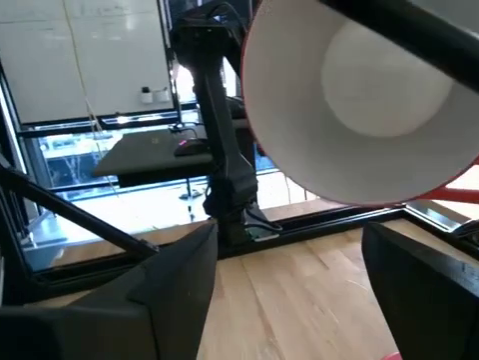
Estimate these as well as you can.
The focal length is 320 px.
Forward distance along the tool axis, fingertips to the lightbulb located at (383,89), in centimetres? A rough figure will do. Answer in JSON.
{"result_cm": 8}
